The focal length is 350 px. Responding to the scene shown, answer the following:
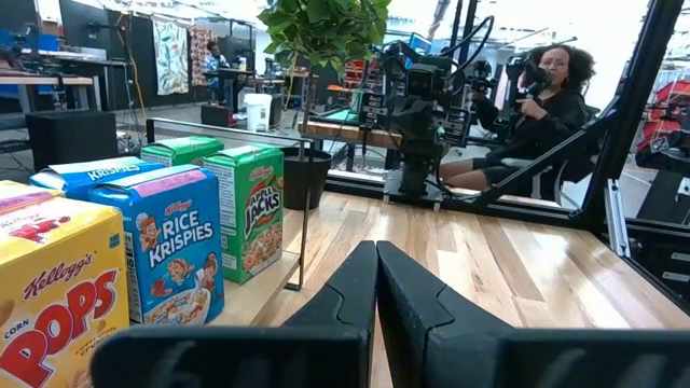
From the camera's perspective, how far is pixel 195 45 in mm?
4690

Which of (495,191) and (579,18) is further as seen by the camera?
(579,18)

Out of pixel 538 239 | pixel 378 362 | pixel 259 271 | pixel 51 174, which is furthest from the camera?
pixel 538 239

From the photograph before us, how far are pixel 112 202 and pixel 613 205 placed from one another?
2.543ft

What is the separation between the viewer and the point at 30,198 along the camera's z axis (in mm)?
186

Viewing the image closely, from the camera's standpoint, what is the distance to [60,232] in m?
0.165

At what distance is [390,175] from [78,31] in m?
4.112

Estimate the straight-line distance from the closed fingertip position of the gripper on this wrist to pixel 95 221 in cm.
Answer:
16.1

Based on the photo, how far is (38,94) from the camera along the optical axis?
325.7 centimetres

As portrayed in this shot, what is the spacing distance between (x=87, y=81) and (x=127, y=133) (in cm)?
74.4

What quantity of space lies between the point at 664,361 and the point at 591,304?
1.684 ft

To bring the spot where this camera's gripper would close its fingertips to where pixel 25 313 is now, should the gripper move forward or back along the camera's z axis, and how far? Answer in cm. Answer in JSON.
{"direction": "forward", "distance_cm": 4.4}

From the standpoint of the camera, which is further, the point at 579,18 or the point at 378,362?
the point at 579,18

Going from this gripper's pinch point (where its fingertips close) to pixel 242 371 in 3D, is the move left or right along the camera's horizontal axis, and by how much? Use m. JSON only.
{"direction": "left", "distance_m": 0.021}

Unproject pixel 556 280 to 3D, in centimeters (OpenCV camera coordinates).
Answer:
(30.0, 12.0, 49.6)

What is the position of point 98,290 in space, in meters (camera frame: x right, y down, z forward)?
(-0.137, 0.052, 0.190)

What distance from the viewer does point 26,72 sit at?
3027mm

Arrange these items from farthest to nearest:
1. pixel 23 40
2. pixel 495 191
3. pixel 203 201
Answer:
pixel 23 40, pixel 495 191, pixel 203 201

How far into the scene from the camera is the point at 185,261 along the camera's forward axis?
0.256m

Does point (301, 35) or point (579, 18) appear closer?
point (301, 35)

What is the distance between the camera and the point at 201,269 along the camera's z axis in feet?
0.892

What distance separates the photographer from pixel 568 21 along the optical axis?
3924mm

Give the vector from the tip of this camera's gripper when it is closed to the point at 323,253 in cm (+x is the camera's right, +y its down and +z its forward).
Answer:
(-4.4, 6.4, 39.8)

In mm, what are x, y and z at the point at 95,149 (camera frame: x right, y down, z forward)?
(-2123, -401, 2913)

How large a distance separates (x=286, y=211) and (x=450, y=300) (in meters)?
0.593

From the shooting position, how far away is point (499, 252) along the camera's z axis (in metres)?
0.567

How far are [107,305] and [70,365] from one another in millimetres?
33
